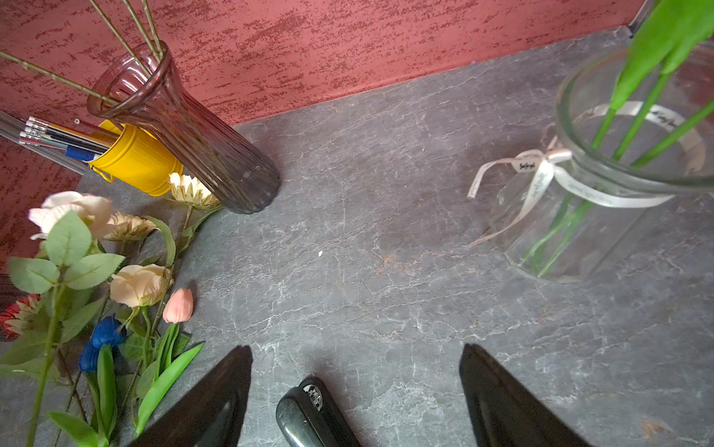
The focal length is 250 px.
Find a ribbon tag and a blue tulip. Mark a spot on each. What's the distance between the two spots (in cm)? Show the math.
Ribbon tag: at (531, 160), depth ~ 19.1 cm
Blue tulip: at (108, 334), depth ~ 36.3 cm
Offset in the image plane ~ 53.0 cm
Depth offset = 36.3 - 19.1 = 17.2 cm
Distance = sqrt(offset in the image plane**2 + depth offset**2) = sqrt(53.0**2 + 17.2**2) = 55.7 cm
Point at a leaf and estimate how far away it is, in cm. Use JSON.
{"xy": [93, 269], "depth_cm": 32.7}
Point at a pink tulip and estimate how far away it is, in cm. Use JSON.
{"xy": [179, 306], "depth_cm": 35.3}
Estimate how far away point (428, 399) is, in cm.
25.5
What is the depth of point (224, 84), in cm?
47.6
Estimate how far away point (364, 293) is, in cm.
31.5
